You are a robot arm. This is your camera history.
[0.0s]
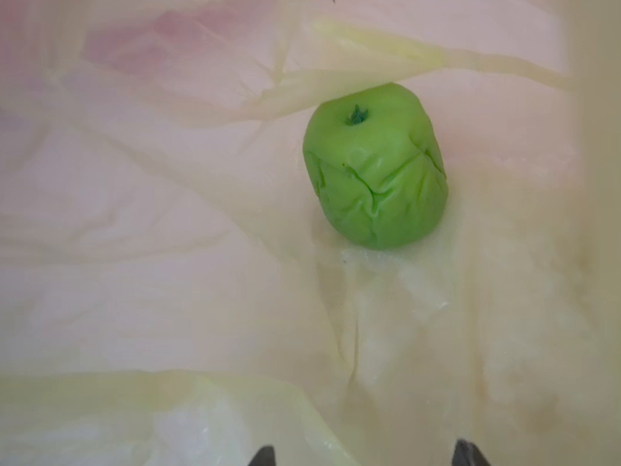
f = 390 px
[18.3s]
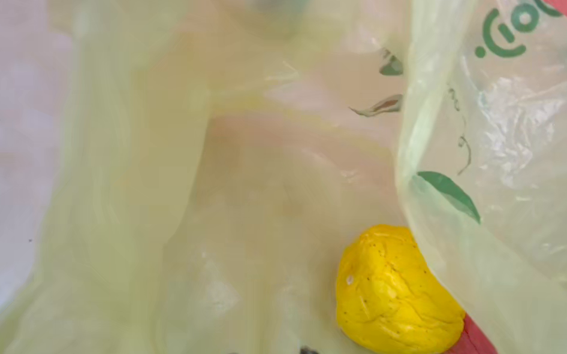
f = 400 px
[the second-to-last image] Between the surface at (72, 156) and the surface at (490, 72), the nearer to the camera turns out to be the surface at (490, 72).
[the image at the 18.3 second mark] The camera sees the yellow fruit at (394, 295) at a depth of 222 millimeters.
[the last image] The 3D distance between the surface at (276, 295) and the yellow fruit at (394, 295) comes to 74 millimeters.
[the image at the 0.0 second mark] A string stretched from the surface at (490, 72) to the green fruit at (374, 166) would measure 156 millimeters.
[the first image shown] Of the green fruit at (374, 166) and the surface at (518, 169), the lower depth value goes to the green fruit at (374, 166).
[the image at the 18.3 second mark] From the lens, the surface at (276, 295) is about 258 millimeters away.
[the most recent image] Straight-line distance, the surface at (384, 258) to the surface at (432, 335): 44 millimeters.
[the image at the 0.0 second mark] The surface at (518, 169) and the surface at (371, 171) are 103 millimeters apart.
